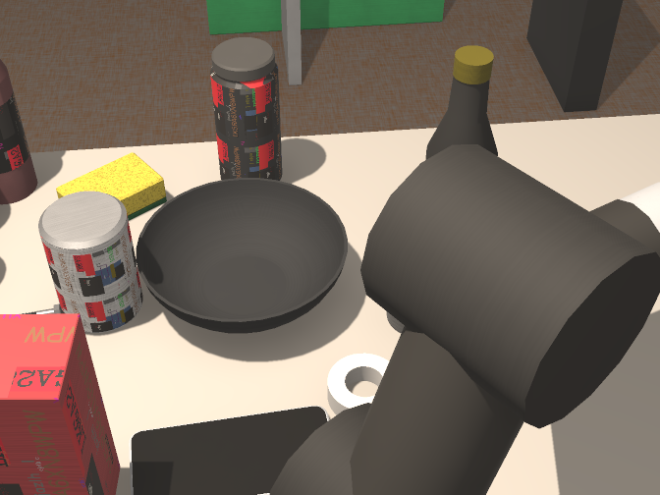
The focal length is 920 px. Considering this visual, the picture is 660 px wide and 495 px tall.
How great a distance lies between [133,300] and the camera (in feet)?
2.667

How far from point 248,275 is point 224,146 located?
0.142m

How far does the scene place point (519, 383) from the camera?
0.416m

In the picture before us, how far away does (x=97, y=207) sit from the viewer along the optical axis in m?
0.774

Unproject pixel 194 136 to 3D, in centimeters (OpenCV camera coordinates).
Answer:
(-35.9, -29.7, 243.4)

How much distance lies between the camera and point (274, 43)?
2.780m

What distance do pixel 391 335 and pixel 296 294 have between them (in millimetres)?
97

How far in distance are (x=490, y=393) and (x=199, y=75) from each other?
7.628ft

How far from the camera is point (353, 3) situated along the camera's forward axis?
2.794 metres

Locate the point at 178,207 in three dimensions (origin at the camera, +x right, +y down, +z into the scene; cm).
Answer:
(-14.5, -3.8, 87.2)

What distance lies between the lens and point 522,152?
3.323ft

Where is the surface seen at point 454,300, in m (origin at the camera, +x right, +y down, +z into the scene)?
(0.058, 0.024, 0.431)

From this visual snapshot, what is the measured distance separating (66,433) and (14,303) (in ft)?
1.020

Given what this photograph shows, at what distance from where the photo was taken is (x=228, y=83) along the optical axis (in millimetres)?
867

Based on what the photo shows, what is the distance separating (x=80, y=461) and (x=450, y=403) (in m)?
0.265

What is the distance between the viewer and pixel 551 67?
8.483 ft

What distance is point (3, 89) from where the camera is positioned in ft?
2.862

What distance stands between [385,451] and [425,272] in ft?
0.356
